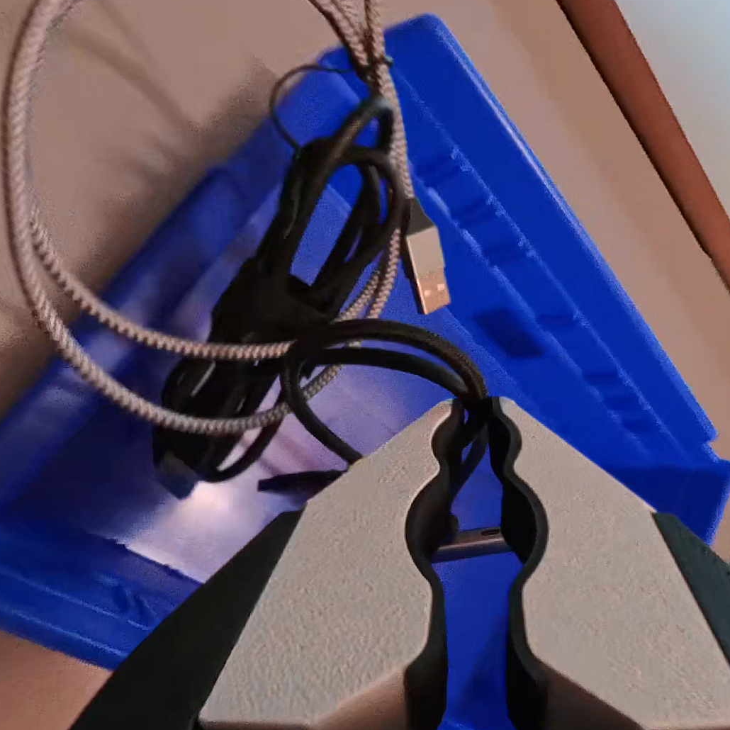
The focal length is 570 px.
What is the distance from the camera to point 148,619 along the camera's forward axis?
0.179 metres

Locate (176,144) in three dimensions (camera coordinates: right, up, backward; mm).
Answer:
(-70, 85, -269)

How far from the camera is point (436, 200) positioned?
0.860 ft

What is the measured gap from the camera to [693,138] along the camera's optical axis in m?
0.407

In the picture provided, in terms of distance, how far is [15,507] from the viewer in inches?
8.60

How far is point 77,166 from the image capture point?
0.252m

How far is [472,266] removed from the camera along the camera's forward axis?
0.283 meters

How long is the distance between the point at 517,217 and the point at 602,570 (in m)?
0.197

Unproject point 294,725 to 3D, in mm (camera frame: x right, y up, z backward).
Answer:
(-7, -40, -61)

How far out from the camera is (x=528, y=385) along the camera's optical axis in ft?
1.113

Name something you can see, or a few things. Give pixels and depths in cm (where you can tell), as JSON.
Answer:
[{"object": "loose USB plug", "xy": [428, 278], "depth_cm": 18.4}, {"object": "blue bin", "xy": [533, 304], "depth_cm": 28.3}, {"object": "braided cable", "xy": [25, 186]}, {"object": "black cable", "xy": [385, 348]}]

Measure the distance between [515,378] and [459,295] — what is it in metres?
0.070

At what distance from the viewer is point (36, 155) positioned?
0.809 feet
